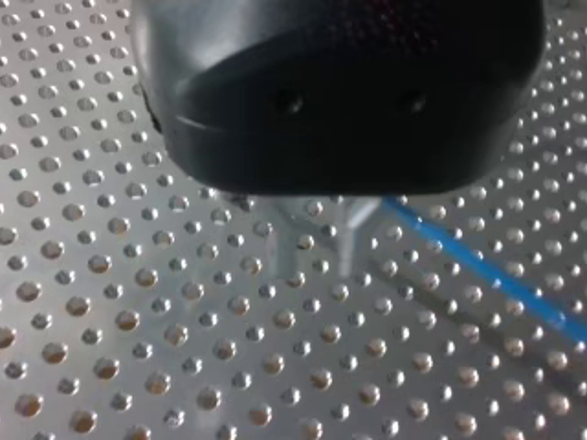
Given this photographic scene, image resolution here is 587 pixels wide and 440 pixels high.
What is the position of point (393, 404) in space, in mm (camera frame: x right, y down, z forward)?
(40, 73, 221)

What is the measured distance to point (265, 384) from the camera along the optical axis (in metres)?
0.216

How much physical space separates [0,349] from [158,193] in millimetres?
92

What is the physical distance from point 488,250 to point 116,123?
19.1 cm

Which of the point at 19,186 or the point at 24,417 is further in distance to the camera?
the point at 19,186

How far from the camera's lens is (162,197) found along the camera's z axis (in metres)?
0.253

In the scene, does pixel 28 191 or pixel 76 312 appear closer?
pixel 76 312

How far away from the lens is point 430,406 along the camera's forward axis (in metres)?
0.224

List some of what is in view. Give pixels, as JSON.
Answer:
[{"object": "blue cable", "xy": [516, 290]}]

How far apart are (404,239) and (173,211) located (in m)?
0.109

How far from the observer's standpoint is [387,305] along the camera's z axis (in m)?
0.245

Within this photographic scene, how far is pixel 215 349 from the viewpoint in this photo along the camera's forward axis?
0.220 meters

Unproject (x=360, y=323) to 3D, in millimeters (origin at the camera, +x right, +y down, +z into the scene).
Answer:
(29, 44, 238)

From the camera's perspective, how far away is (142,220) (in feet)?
0.803

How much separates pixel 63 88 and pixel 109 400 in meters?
0.159

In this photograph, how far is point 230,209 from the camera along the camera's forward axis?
0.257 metres

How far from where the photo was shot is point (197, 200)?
0.840 feet
